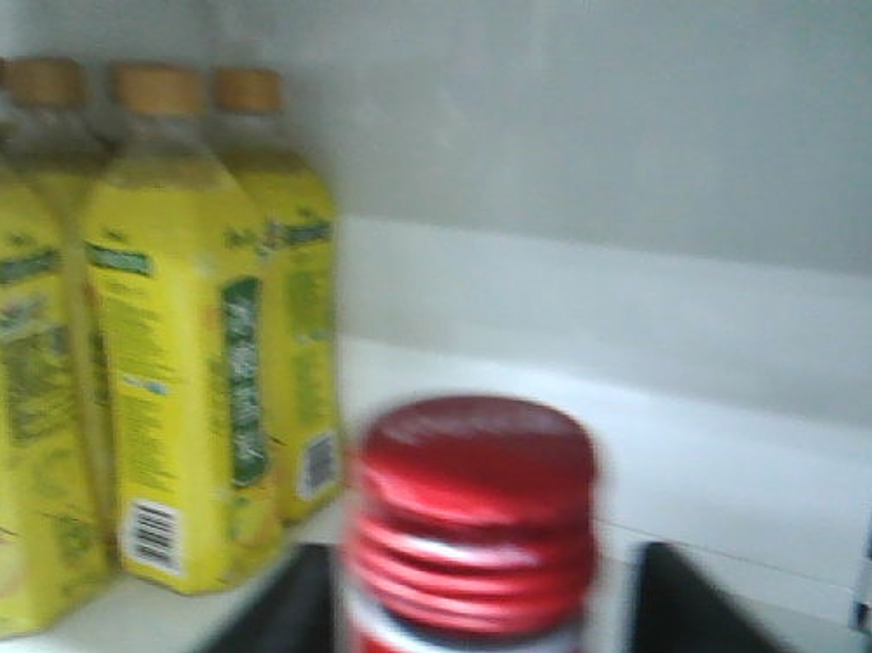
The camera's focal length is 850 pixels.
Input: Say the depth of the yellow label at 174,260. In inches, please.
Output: Maybe 13.1 inches.
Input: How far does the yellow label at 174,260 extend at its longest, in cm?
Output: Around 17.3 centimetres, longest side.
